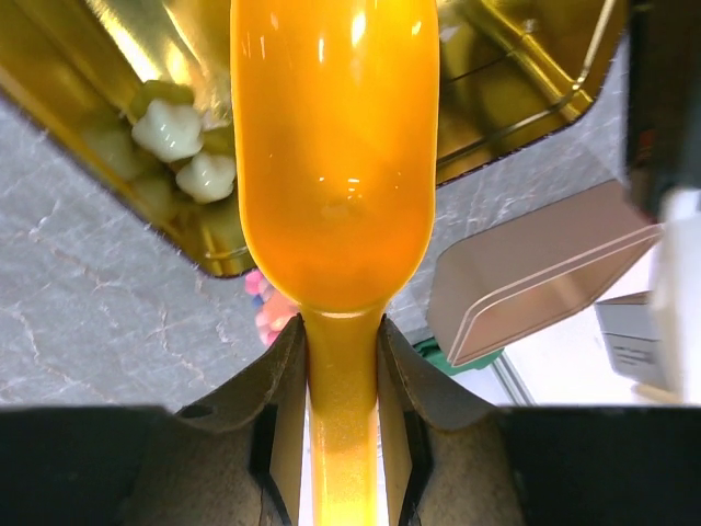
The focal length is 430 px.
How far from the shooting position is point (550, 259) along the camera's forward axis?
1.116ft

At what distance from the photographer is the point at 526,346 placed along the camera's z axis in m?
0.786

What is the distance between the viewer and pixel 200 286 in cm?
26.6

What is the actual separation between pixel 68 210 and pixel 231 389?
14.5 centimetres

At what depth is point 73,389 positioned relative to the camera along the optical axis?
31.3 centimetres

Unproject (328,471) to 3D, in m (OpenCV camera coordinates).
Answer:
(-0.006, 0.064, 0.132)

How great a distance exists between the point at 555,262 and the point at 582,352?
420 millimetres

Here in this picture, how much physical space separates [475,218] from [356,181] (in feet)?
0.787

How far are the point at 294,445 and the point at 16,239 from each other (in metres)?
0.169

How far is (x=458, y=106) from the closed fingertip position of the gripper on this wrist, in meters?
0.101

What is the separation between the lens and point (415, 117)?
0.370 feet

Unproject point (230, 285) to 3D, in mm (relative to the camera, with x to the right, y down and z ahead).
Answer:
(-77, 14, 278)

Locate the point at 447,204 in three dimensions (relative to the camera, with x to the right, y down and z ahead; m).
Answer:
(0.069, -0.042, 0.300)

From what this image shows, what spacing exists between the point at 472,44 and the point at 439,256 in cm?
21.0

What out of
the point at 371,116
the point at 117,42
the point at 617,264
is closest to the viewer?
the point at 371,116

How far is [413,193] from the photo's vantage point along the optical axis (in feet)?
0.386

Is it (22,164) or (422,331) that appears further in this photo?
(422,331)

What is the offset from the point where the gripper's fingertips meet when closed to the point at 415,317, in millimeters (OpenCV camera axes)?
(76, 38, 325)

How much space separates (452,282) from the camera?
14.11 inches

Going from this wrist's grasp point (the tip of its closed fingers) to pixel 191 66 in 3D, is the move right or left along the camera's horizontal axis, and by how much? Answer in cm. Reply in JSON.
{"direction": "left", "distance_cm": 5.3}

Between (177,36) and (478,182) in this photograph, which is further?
(478,182)

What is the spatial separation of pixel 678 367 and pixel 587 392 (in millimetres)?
673

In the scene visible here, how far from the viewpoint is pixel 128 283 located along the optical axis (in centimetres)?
23.7

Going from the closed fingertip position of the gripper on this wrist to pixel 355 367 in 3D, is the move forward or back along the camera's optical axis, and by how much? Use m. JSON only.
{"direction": "back", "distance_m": 0.025}

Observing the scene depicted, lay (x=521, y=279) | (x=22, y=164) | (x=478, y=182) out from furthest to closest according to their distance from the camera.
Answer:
(x=521, y=279) → (x=478, y=182) → (x=22, y=164)

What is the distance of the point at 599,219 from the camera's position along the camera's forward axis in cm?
35.4

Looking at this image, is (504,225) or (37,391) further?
(504,225)
